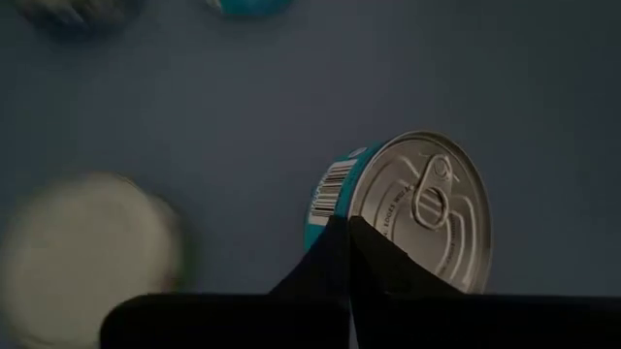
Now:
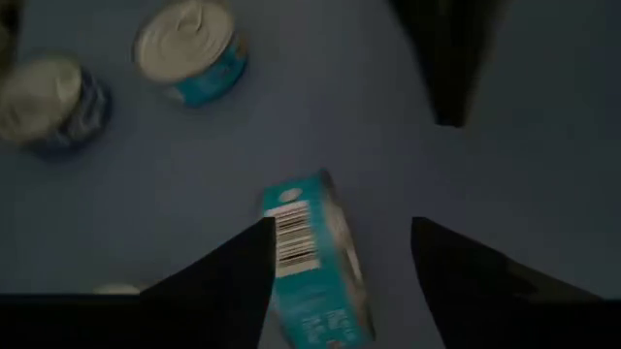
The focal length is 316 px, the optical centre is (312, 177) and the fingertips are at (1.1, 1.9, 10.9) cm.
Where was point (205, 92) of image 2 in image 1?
[246, 3]
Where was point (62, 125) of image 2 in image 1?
[80, 3]
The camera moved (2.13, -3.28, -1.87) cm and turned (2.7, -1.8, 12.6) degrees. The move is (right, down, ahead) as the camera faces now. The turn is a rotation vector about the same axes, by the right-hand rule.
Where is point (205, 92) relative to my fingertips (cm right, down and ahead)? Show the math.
In image 1: (246, 3)
Lens distortion: small
Corrected for the turn = (246, 3) rotated by (-2.7, 1.8, -12.6) degrees = (224, 40)
Disparity in y = 40 − 92 = -52 px
Pixels from centre = 40 − 177 = -137 px
Depth = (focal length × move down − pixels from centre × move ahead) ÷ disparity = (316 × (-3.28) − (-137) × (-1.87)) ÷ (-52) = (-1036.48 − 256.19) ÷ (-52) = -1292.67 ÷ (-52) = 24.9 cm
Right of the camera = (x − centre x) × depth ÷ focal length = (205 − 312) × 24.9 ÷ 316 = -8.4 cm
Down from the camera = (y − centre y) × depth ÷ focal length = (92 − 177) × 24.9 ÷ 316 = -6.7 cm
Offset = (right, down, depth) − fingertips = (-8.4, -6.7, 24.9) − (1.1, 1.9, 10.9) = (-9.5, -8.6, 14.0) cm
Between the fingers? no
